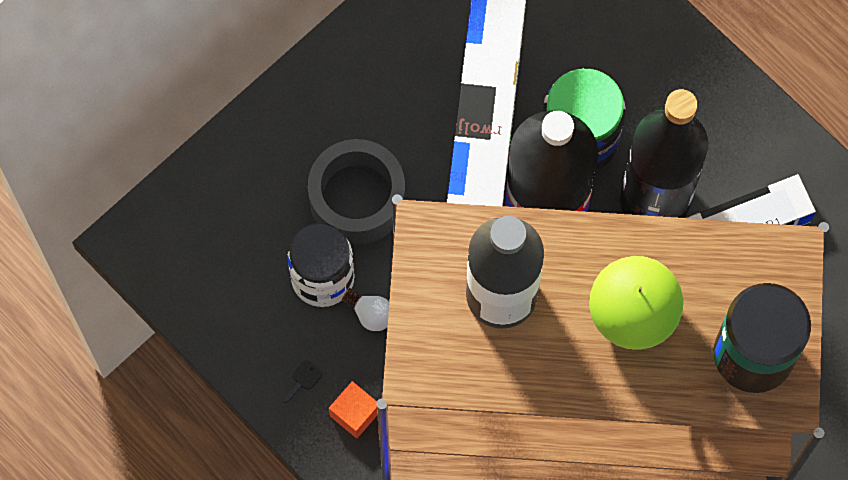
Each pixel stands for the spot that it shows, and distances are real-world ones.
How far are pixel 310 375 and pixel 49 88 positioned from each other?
40.8 centimetres

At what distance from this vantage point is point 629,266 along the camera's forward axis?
2.286 meters

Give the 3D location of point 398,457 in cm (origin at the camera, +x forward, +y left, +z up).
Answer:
(269.4, 2.7, -22.8)

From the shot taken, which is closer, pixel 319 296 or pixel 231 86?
pixel 319 296

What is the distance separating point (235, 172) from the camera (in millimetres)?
2794

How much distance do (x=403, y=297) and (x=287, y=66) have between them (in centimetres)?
55.3

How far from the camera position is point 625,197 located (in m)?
2.737

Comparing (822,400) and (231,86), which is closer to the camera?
(822,400)

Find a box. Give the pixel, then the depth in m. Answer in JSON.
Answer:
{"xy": [487, 102], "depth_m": 2.605}

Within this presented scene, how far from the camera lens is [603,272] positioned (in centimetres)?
230.0

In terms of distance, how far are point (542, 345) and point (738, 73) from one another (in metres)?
0.612

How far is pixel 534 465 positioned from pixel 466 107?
38.7cm

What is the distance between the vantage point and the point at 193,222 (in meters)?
2.777

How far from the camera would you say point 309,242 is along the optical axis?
8.745 ft

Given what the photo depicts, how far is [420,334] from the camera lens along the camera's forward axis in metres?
2.341

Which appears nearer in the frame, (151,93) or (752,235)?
(752,235)

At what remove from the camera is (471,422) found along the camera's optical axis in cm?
251.1

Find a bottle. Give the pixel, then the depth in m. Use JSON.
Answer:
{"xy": [504, 272], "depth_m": 2.202}

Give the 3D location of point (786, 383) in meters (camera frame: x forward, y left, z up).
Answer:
(2.327, -0.328, -0.130)
